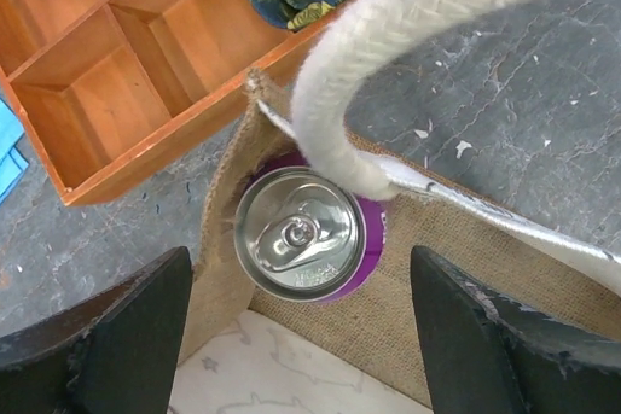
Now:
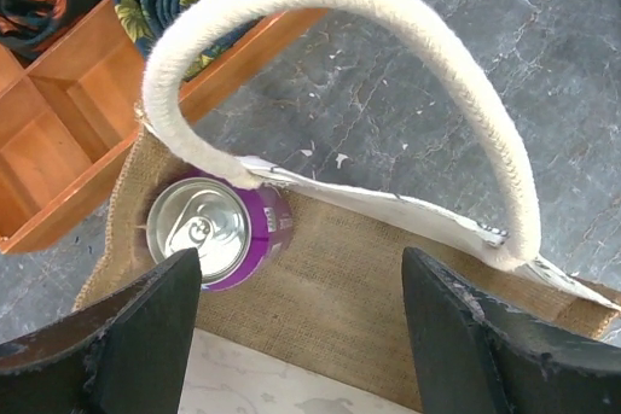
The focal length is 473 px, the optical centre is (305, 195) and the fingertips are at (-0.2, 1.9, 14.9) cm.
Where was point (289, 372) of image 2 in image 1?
[364, 385]
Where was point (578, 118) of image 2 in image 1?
out of view
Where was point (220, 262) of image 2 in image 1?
[324, 273]
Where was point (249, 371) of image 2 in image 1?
[321, 380]
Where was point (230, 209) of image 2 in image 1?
[340, 211]
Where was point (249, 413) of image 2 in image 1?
out of view
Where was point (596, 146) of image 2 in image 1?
out of view
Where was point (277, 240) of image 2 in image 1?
[384, 247]
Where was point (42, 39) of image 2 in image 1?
out of view
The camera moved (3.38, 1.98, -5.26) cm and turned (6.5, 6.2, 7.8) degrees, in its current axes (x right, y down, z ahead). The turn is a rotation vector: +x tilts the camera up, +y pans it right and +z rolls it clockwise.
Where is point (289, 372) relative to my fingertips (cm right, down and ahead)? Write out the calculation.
Same point in image 1: (364, 385)
Lens distortion: small
Without the rotation = (364, 385) rotated by (-6.5, -6.2, -7.8) degrees = (344, 441)
Shift in y = 441 − 372 = 69 px
Pixels from centre = 441 − 195 = 246 px
Depth = (focal length × move down − pixels from centre × move ahead) ÷ shift = (473 × 1.98 − 246 × (-5.26)) ÷ 69 = (936.54 − (-1293.96)) ÷ 69 = 2230.5 ÷ 69 = 32.3 cm
Right of the camera = (x − centre x) × depth ÷ focal length = (289 − 305) × 32.3 ÷ 473 = -1.1 cm
Down from the camera = (y − centre y) × depth ÷ focal length = (372 − 195) × 32.3 ÷ 473 = 12.1 cm
From the fingertips = (right, down, depth) − fingertips = (-1.1, 12.1, 32.3) − (-0.2, 1.9, 14.9) = (-0.9, 10.2, 17.4) cm
Between the fingers? no
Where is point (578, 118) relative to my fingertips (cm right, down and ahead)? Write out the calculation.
Same point in image 1: out of view, so can't triangulate
Estimated depth ≈ 32.1 cm
Right of the camera ≈ 18.7 cm
Down from the camera ≈ -5.3 cm
From the fingertips = (right, down, depth) − fingertips = (18.7, -5.3, 32.1) − (-0.2, 1.9, 14.9) = (18.9, -7.2, 17.2) cm
Between the fingers? no
